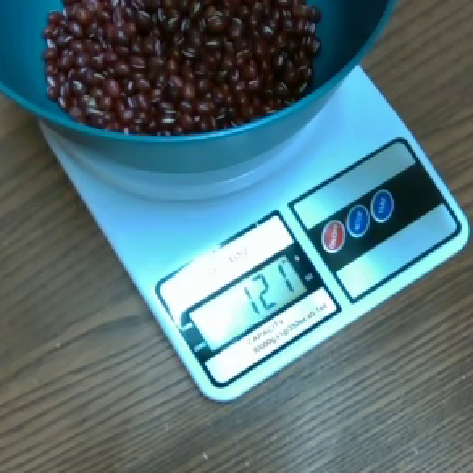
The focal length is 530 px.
> Not the length, the width: how wide is the display at x=270, y=289, in cm? Reply in plain English.
Roughly 2.0 cm.
> How long is the display at x=270, y=289 physically, in cm? Reply in plain English.
About 5.1 cm, I think.
